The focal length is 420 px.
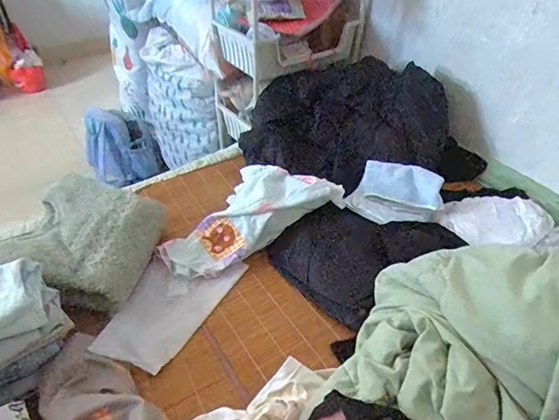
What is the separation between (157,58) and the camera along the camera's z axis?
5.208 feet

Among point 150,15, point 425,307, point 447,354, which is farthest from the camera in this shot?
point 150,15

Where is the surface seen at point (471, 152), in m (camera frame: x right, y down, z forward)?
(0.512, -0.153, 1.120)

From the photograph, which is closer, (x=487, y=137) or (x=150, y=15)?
(x=487, y=137)

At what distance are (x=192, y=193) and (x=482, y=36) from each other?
2.709 ft

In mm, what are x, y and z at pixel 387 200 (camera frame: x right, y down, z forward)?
(250, -21, 974)

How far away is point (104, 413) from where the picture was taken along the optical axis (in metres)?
0.598

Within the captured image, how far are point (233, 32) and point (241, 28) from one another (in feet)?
0.172

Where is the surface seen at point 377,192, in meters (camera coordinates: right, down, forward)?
(0.228, -0.040, 0.984)

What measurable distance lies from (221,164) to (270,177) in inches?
11.20

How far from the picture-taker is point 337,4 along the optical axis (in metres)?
1.289

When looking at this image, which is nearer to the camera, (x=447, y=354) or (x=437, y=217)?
(x=447, y=354)

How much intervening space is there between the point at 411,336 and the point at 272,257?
392mm

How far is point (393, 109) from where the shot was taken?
1148mm

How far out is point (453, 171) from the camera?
1.145 meters

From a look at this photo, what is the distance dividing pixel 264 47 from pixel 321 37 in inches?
8.41

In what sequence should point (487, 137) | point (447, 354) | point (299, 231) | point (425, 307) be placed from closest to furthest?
point (447, 354), point (425, 307), point (299, 231), point (487, 137)

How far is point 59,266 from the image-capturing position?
0.818m

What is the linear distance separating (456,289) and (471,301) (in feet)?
0.093

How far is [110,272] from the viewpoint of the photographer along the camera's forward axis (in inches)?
31.66

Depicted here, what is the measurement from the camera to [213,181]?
113.8 cm

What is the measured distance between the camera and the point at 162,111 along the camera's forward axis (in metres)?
1.677

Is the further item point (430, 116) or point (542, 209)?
point (430, 116)
